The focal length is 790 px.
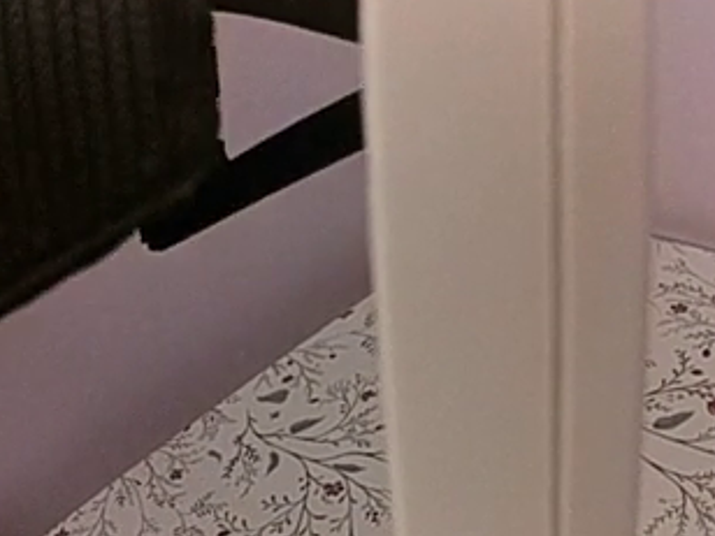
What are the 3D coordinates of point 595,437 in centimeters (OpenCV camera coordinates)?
(1.3, 0.9, 4.1)

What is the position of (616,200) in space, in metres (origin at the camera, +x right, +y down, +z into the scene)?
(0.013, -0.003, 0.037)

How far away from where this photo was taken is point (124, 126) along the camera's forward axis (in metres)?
0.048

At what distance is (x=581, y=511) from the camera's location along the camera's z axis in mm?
42

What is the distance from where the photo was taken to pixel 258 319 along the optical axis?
0.812 m

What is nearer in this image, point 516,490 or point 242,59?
point 516,490

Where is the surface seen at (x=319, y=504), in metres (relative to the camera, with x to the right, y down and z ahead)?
(-0.031, 0.175, 0.575)

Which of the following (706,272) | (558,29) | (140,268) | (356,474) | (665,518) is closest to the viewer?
(558,29)

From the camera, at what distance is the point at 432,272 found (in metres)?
0.039

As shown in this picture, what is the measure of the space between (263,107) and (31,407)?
35.5 cm

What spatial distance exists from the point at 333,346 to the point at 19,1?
2.345 ft

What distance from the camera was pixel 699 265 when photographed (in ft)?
2.178

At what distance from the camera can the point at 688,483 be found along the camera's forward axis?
0.468 m

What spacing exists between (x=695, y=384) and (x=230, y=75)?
49.3 centimetres

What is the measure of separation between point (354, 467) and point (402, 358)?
0.576 m

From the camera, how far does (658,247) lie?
2.340ft

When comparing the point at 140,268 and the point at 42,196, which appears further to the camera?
the point at 140,268

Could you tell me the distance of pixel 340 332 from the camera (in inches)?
30.37

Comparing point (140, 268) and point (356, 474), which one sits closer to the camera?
point (356, 474)

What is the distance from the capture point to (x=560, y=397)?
40 mm

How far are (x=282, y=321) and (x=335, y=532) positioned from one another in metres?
0.317

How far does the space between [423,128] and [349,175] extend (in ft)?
2.643

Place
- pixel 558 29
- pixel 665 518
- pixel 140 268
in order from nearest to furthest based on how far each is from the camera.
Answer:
pixel 558 29
pixel 665 518
pixel 140 268
